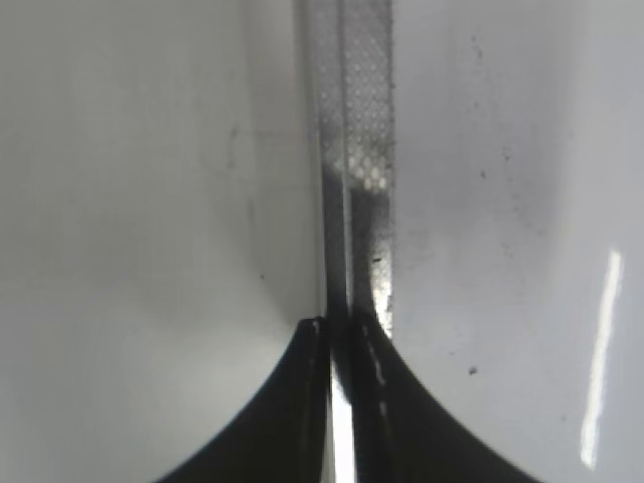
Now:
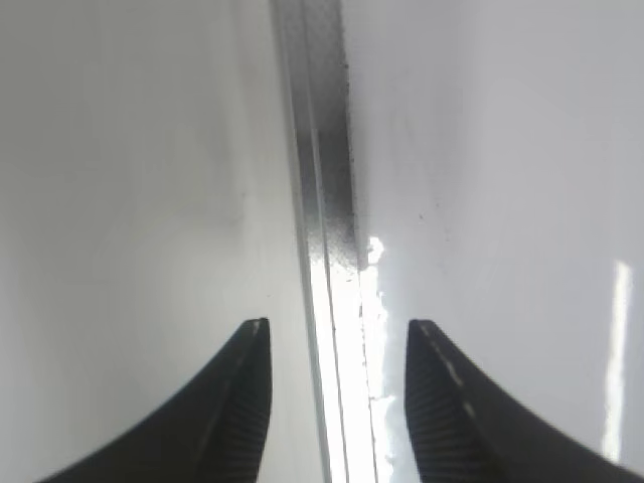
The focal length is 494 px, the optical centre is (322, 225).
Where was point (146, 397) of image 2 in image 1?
[89, 426]
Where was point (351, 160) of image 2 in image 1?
[398, 94]
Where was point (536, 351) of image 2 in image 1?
[629, 376]
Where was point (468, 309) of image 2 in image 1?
[546, 318]
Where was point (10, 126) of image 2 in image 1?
out of view
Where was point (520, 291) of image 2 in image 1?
[620, 295]
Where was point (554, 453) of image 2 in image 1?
on the gripper
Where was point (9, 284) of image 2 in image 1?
out of view
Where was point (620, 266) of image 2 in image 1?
out of view
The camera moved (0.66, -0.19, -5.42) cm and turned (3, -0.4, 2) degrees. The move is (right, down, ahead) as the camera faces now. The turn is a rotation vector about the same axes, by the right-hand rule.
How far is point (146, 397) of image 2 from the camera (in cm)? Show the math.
Same point in image 1: (89, 426)
Lens distortion: small
Without the rotation = (89, 426) rotated by (-3, 0.4, -2) degrees = (96, 464)
Parallax in y = 464 − 397 = 67 px
Pixels from centre = 464 − 225 = 239 px
Depth = (focal length × move down − pixels from centre × move ahead) ÷ parallax = (494 × (-0.19) − 239 × (-5.42)) ÷ 67 = (-93.86 − (-1295.38)) ÷ 67 = 1201.52 ÷ 67 = 17.9 cm
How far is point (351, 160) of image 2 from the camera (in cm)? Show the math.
Same point in image 1: (398, 94)
Lens distortion: small
Without the rotation = (398, 94) rotated by (-3, 0.4, -2) degrees = (396, 119)
Parallax in x = 396 − 351 = 45 px
Pixels from centre = 396 − 322 = 74 px
Depth = (focal length × move right − pixels from centre × move ahead) ÷ parallax = (494 × 0.66 − 74 × (-5.42)) ÷ 45 = (326.04 − (-401.08)) ÷ 45 = 727.12 ÷ 45 = 16.2 cm
